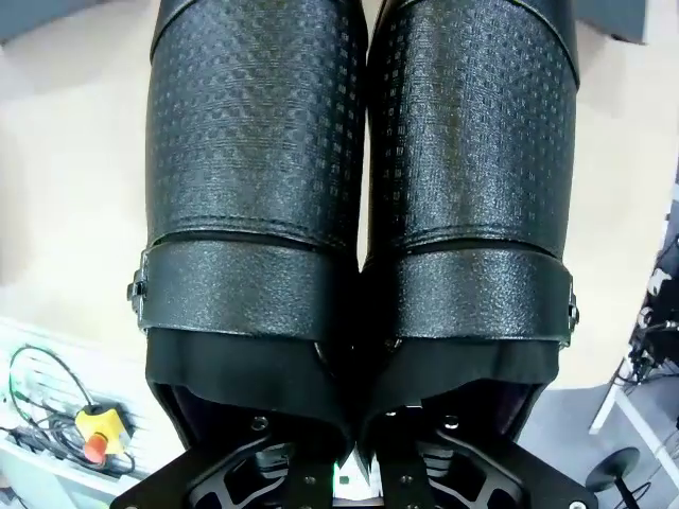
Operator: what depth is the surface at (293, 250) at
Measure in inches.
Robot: 3.7 in
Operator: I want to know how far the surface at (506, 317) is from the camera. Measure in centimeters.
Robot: 8.7 cm
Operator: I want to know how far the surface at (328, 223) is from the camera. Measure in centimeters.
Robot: 9.9 cm
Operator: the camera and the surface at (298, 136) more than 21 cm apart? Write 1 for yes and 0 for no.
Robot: 0
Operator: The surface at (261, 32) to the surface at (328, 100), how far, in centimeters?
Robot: 2.6 cm
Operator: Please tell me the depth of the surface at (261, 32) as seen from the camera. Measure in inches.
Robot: 3.5 in
